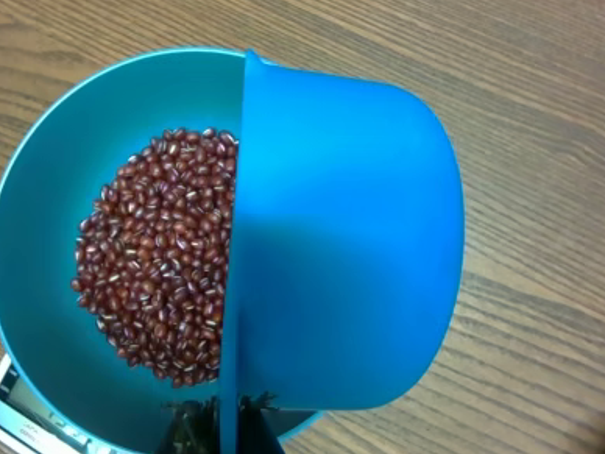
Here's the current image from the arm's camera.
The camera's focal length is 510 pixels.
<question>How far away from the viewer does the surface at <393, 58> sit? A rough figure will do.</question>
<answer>13 inches</answer>
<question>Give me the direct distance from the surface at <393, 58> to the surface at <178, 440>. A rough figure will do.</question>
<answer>12 inches</answer>
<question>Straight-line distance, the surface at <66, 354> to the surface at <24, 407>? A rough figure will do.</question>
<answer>3 inches</answer>
